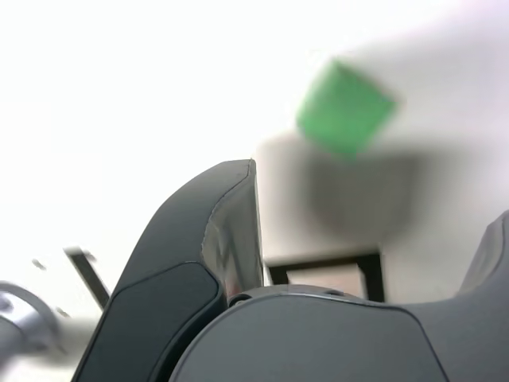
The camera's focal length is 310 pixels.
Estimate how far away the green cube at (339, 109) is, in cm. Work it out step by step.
True size ≈ 4.4 cm
Edges: (310, 88), (375, 134)
Size in pixels = √((375 − 310)² + (134 − 88)²) = 80 px
Depth = focal length × true size / size in pixels = 310 × 4.4 / 80 = 17.1 cm
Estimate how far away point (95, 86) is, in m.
0.224
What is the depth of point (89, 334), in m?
0.353
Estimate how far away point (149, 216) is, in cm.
26.8
